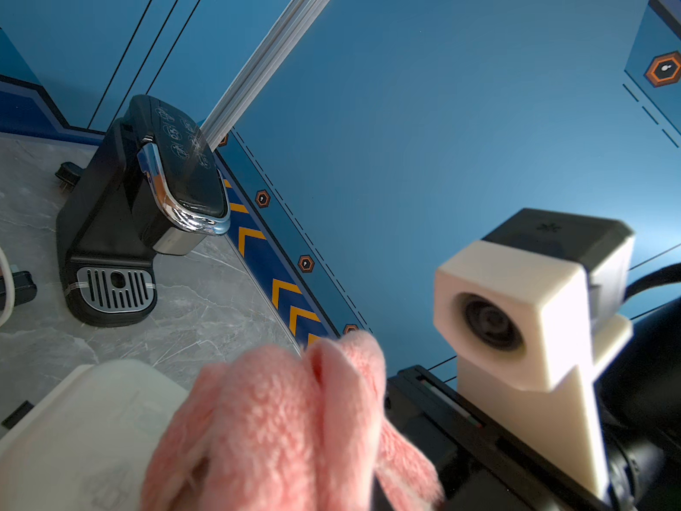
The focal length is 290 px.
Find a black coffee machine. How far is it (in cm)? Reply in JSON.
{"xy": [145, 206], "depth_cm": 33.3}
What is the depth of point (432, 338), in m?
0.648
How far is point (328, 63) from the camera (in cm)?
64.9
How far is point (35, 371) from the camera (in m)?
0.329
